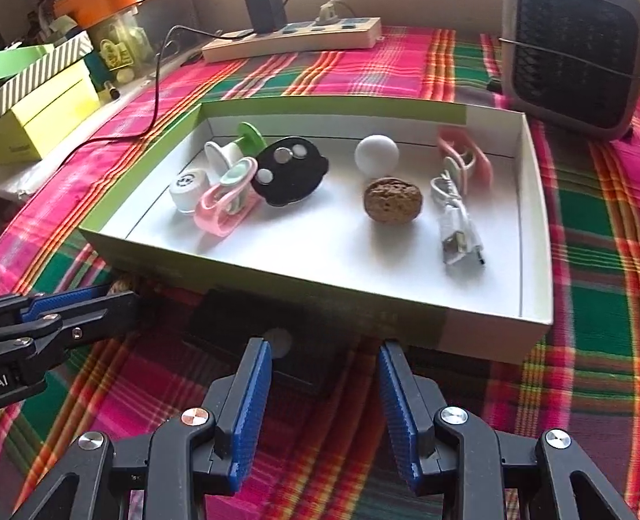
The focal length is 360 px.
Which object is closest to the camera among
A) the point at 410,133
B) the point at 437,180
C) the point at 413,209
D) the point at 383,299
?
the point at 383,299

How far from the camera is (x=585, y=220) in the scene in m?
0.163

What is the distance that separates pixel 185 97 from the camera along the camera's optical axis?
0.366 metres

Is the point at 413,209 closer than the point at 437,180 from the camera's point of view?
Yes

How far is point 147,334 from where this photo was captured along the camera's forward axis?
166mm

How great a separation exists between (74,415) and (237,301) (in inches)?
4.42

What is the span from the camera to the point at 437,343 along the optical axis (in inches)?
5.08

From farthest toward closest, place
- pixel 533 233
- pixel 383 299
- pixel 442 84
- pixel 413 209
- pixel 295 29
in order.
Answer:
pixel 295 29, pixel 442 84, pixel 413 209, pixel 533 233, pixel 383 299

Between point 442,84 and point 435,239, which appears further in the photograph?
point 442,84

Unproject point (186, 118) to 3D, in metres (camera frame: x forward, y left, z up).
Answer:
(0.240, 0.101, 0.107)

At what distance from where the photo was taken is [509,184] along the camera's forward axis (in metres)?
0.186

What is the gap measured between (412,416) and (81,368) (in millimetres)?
175

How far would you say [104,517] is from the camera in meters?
0.048

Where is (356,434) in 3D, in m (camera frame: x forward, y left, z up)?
(0.122, -0.014, -0.066)

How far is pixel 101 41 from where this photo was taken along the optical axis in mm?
472

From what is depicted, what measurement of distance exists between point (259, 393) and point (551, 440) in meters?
0.080

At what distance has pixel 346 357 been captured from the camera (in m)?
0.142

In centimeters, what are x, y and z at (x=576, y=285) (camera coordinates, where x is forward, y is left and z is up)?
(14.1, -12.5, -1.3)

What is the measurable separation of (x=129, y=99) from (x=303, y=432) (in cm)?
52.4

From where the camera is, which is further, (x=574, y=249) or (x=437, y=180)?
(x=437, y=180)

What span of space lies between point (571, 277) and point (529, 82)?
0.157 metres

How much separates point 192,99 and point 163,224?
0.218 m

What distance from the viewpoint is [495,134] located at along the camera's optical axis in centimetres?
19.2
